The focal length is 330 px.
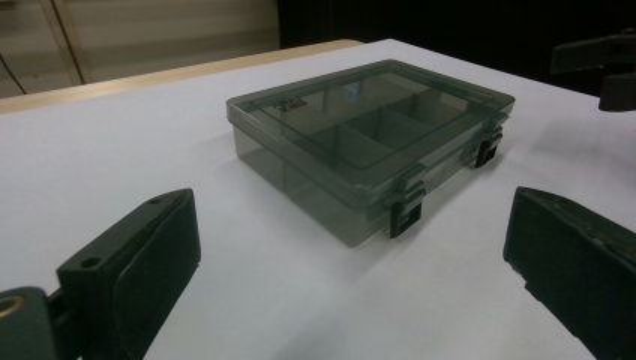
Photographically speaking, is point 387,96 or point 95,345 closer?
point 95,345

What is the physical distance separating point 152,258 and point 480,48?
956 millimetres

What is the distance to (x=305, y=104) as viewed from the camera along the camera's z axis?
242 millimetres

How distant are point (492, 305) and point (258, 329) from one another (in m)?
0.119

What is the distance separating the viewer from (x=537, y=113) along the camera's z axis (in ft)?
1.232

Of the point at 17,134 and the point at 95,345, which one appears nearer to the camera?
the point at 95,345

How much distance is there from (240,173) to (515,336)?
193 mm

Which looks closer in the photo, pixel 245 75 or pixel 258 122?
pixel 258 122

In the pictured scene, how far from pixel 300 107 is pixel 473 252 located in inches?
5.91

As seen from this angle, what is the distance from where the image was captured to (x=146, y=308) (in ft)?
0.209

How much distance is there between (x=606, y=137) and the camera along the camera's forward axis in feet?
1.098

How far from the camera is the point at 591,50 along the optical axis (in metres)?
0.266

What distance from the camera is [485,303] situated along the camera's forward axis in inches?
6.58

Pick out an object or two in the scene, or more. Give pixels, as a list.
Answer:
- box (371, 135)

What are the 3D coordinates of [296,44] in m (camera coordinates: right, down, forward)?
(-0.087, -0.542, 1.296)

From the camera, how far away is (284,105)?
237 millimetres

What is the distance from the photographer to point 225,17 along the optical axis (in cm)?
158.3

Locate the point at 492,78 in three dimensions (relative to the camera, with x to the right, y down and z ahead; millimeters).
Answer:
(251, -146, 466)
